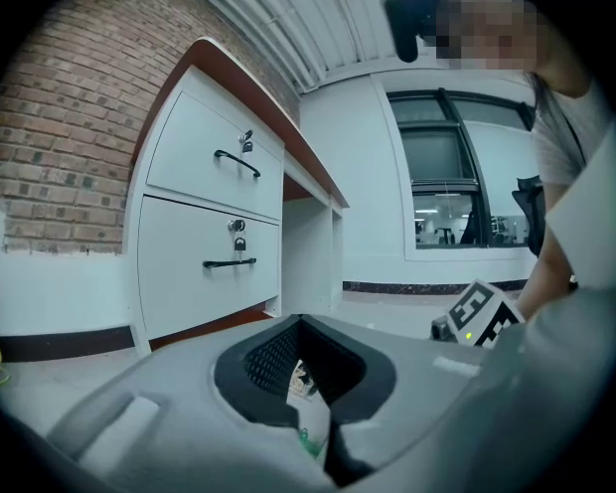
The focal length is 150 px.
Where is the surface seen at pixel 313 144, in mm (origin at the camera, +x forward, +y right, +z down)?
(1568, 74, -1206)

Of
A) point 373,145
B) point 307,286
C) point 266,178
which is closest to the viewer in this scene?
point 266,178

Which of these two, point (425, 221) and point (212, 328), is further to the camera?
point (425, 221)

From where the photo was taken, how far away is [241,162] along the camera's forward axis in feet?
0.809

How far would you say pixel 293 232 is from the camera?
0.960 metres

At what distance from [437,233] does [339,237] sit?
1.160 metres

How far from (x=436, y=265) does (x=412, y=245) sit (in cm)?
28.2

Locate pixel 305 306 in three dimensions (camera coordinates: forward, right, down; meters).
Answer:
(0.911, -0.014, 0.380)

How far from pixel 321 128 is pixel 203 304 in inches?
80.38

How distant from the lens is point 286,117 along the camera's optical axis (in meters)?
0.307

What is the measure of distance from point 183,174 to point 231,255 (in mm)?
157

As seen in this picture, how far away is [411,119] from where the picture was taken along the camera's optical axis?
1379 mm

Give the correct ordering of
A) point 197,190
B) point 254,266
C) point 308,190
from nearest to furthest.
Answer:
point 197,190 < point 254,266 < point 308,190

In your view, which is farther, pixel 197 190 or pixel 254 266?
pixel 254 266

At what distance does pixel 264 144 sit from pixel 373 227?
47.43 inches

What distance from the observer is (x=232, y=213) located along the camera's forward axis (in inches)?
10.08

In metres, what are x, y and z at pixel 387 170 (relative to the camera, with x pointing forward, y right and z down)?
(1.244, 0.766, -0.716)

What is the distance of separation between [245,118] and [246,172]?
0.449 ft

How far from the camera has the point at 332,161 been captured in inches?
57.88

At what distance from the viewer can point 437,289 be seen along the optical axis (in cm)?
105.8

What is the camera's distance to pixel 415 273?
45.00 inches

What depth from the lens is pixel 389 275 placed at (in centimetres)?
122.9
